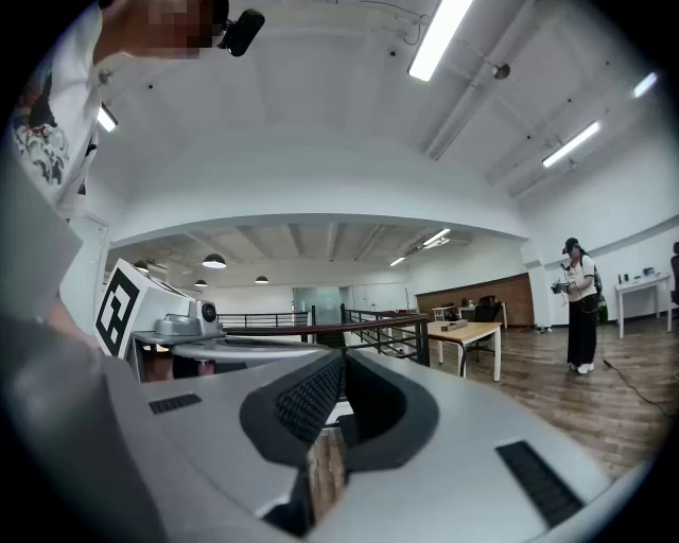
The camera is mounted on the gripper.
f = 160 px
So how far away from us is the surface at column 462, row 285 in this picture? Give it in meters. 4.796 m
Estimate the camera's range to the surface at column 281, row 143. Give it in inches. 69.6 in
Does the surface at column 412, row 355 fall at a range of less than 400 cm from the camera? Yes
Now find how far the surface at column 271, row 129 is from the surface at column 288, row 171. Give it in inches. 38.6 in
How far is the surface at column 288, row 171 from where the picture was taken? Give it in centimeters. 169.3 cm
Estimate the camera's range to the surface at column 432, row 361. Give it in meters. 2.526 m
